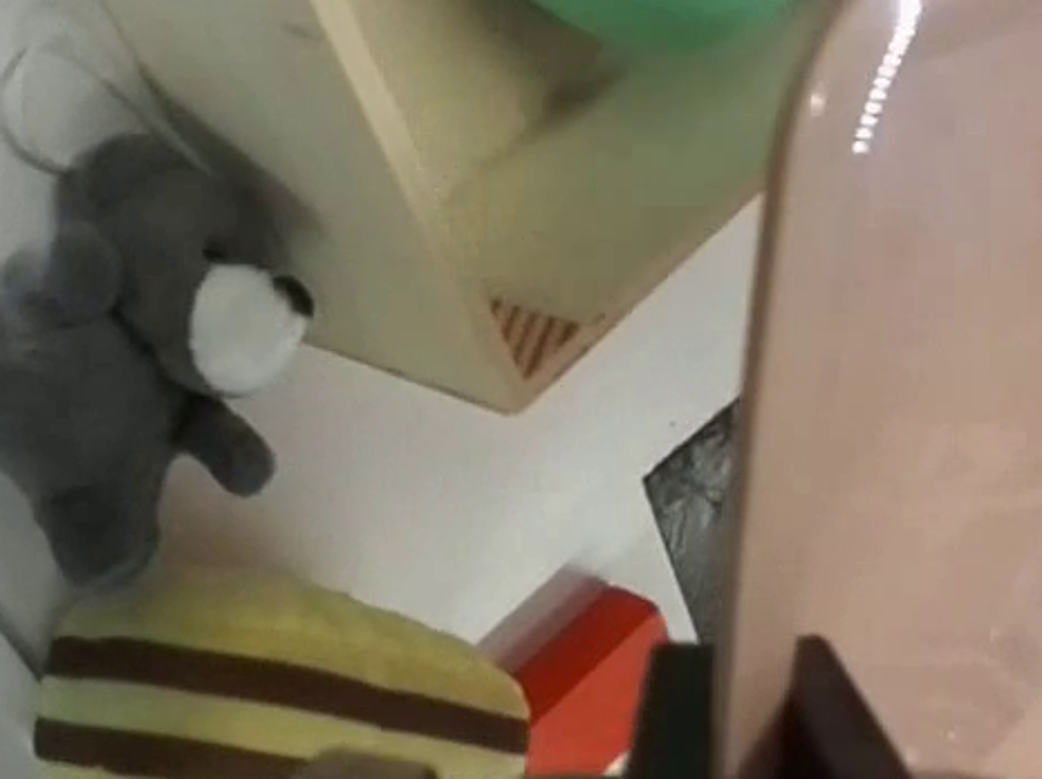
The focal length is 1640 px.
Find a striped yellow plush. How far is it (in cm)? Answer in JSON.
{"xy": [229, 674], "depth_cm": 25.3}
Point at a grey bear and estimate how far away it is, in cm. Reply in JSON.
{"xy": [140, 321], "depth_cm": 24.5}
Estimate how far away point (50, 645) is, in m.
0.279
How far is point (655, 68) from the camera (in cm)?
29.6
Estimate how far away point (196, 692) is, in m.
0.252
